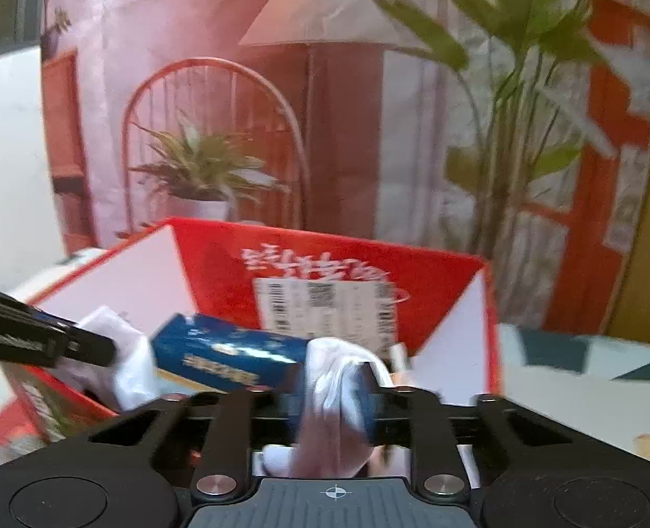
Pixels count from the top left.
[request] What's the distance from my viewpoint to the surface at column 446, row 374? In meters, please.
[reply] 0.234m
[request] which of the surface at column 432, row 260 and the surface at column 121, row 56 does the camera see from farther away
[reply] The surface at column 121, row 56
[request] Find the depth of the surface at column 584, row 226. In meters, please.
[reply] 0.443m
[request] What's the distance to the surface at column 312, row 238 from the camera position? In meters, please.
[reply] 0.320m
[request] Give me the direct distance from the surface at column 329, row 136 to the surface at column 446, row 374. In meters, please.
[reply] 0.400m
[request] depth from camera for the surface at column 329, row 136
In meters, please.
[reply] 0.535m
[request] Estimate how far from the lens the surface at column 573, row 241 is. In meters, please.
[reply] 0.457m
